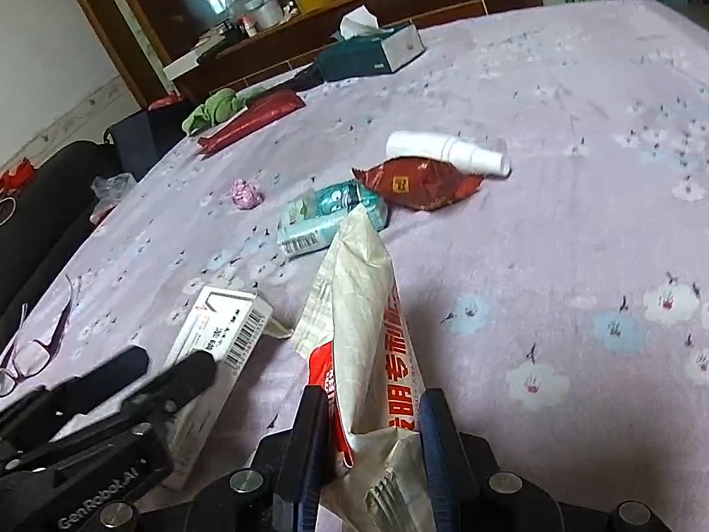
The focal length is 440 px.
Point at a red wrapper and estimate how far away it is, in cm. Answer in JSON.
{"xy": [418, 183], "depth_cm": 25.2}
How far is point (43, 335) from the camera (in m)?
0.405
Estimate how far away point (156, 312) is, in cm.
32.6
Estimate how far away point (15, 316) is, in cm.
102.2
